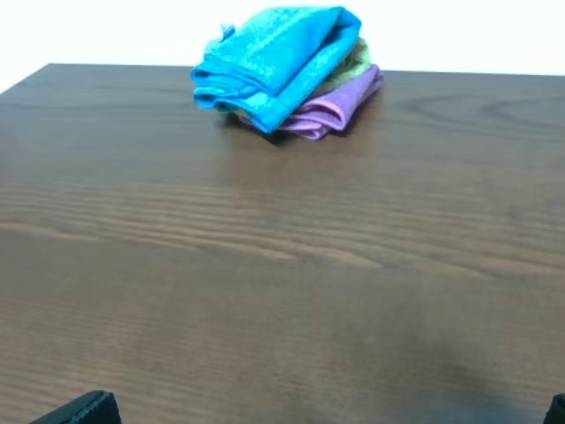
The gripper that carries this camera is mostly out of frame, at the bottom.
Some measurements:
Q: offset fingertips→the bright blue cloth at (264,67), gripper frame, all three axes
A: Left: 5.4 cm / up: 4.3 cm / forward: 35.5 cm.
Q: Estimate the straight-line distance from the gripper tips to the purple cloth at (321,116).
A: 38.5 cm.
